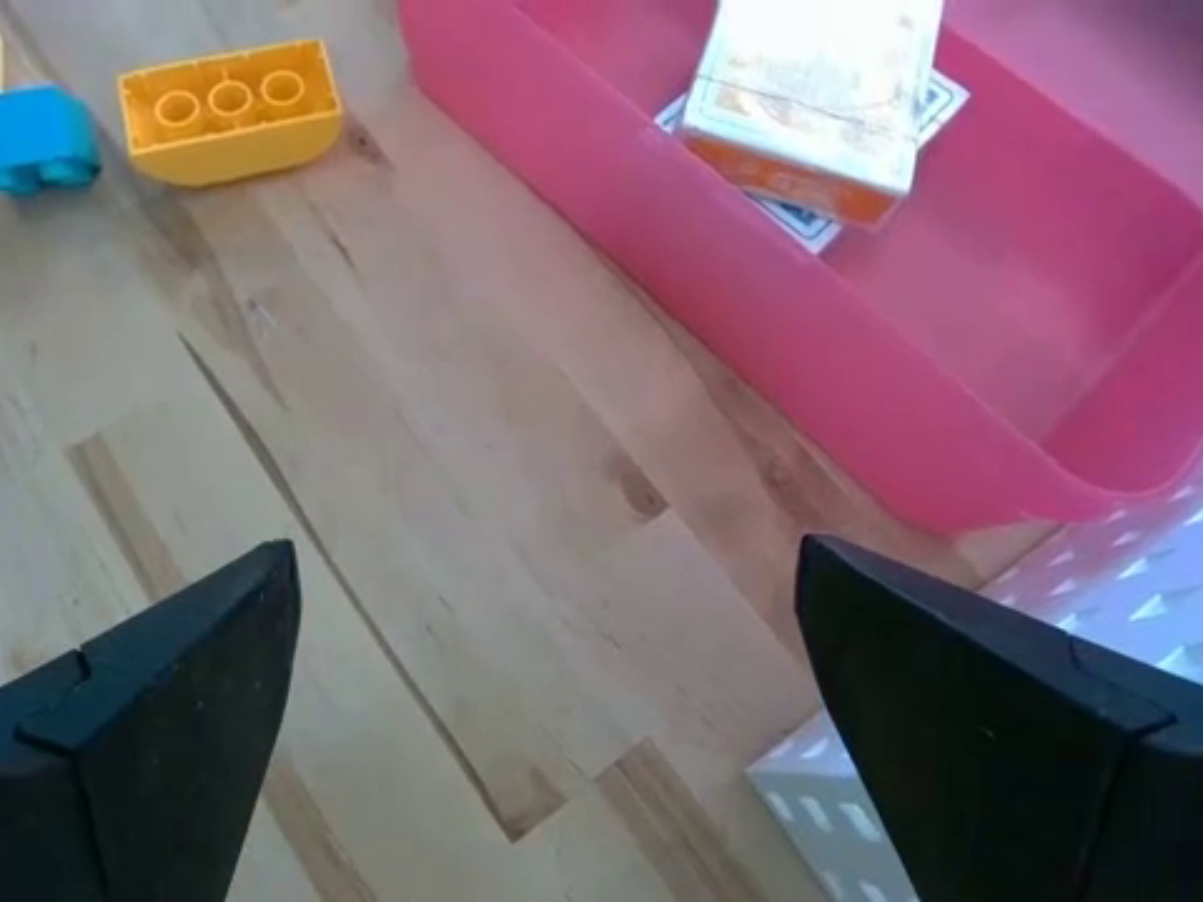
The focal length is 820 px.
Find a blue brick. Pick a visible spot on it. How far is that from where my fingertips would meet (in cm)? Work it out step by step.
Where the fingertips would meet: pixel (569, 589), depth ≈ 10.9 cm
Blue brick: pixel (23, 141), depth ≈ 23.0 cm
Forward = object depth − fingertip depth = 23.0 − 10.9 = 12.1 cm
Right of the fingertips ≈ -14.3 cm
Down from the fingertips ≈ -10.6 cm
Straight-line distance = √(forward² + right² + down²) = √(12.1² + (-14.3)² + (-10.6)²) = 21.5 cm
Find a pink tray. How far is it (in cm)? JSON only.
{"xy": [1013, 347], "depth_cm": 25.3}
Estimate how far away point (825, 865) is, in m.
0.187
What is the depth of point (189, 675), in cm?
7.4
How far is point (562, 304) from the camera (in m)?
0.252
